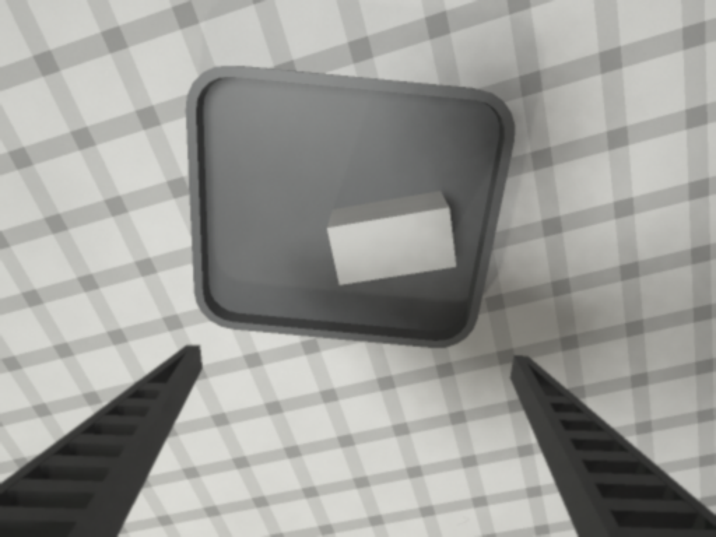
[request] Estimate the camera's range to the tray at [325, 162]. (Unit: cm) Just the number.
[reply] 21.1
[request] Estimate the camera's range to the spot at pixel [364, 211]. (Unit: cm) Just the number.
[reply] 20.5
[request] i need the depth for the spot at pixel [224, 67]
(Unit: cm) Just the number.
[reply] 18.9
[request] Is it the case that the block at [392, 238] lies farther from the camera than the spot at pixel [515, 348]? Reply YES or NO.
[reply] NO
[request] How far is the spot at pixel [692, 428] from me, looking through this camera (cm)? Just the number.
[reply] 26.2
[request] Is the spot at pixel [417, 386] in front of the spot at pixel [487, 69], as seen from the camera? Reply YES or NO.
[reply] NO
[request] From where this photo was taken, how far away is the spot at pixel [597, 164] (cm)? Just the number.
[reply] 21.0
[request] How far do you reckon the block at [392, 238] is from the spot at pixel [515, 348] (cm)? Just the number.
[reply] 9.9
